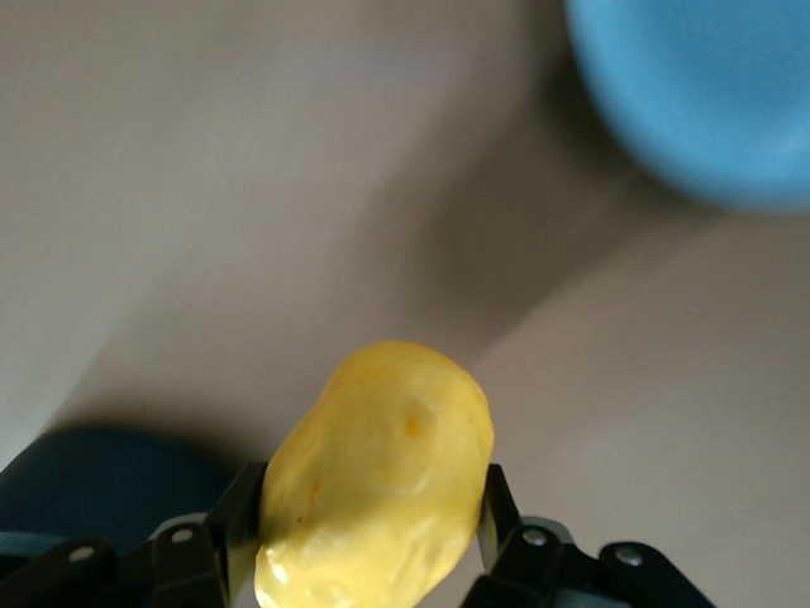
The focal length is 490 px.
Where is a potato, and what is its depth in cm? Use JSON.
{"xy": [372, 490], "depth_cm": 12.0}
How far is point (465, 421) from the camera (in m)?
0.130
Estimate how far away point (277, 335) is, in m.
0.260
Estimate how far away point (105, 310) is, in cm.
25.8
